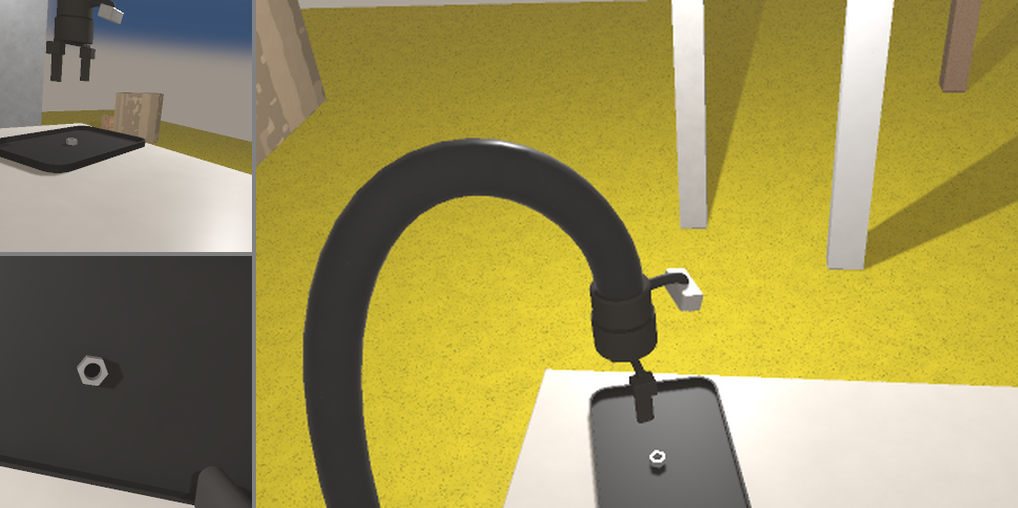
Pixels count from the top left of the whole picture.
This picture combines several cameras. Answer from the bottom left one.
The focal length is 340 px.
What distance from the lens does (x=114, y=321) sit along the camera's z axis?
0.813 ft

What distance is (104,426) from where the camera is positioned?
0.870 feet

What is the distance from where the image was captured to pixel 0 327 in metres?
0.234

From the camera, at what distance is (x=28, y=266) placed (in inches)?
8.99

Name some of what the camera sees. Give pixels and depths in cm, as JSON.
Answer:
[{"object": "tray", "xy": [110, 292], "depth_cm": 24.3}, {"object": "nut", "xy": [96, 378], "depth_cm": 24.7}]
